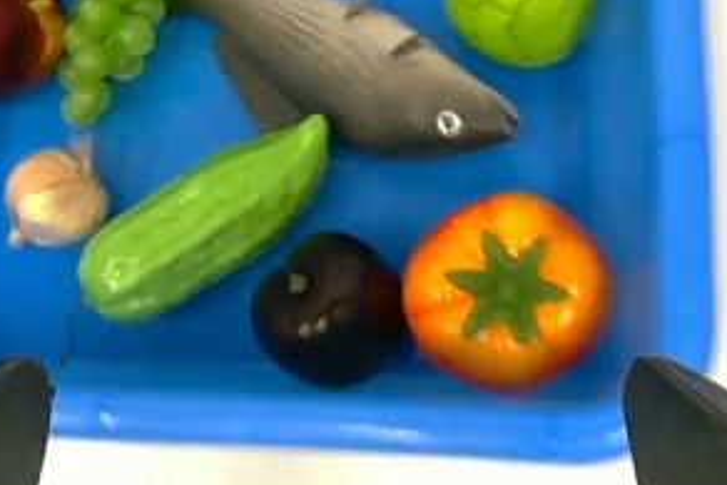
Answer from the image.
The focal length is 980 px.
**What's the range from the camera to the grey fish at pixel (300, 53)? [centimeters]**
43.7 centimeters.

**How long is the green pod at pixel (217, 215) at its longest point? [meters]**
0.122 meters.

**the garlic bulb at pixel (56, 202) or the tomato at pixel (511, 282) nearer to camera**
The tomato.

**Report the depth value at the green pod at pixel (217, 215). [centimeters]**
41.6 centimeters.

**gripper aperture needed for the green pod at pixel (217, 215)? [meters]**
0.045 meters.

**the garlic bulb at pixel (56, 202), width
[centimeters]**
4.2 centimeters.

